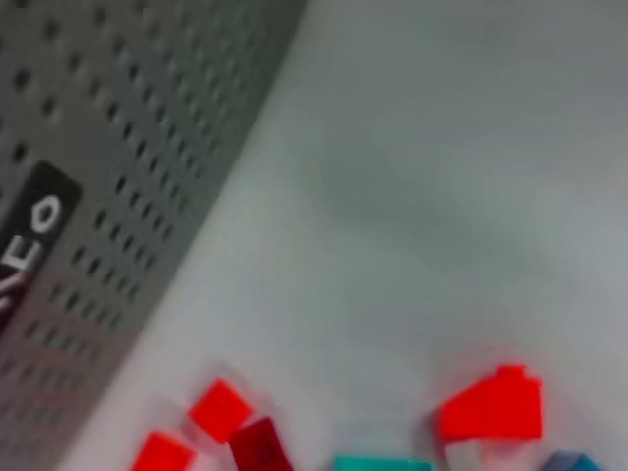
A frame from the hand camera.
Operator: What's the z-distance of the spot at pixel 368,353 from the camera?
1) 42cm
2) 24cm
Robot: 2) 24cm
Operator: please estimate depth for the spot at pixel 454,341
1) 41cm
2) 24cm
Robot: 2) 24cm
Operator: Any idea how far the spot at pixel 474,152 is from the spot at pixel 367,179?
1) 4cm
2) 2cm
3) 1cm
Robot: 1) 4cm
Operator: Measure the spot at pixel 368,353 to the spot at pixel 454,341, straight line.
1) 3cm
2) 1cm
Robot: 1) 3cm
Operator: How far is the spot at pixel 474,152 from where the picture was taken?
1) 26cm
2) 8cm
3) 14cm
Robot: 1) 26cm
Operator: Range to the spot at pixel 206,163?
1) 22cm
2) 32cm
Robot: 1) 22cm
